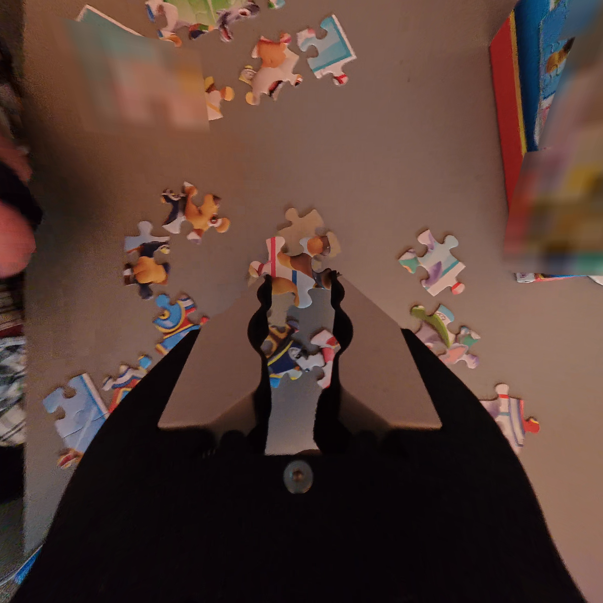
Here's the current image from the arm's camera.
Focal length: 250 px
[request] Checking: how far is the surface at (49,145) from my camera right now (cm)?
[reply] 19.6
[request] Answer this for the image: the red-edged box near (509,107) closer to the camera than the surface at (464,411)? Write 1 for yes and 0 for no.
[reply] 0
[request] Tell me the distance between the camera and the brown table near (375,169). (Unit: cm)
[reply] 19.2
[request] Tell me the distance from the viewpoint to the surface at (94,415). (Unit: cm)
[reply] 19.4
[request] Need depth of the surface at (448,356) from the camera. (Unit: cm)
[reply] 18.9
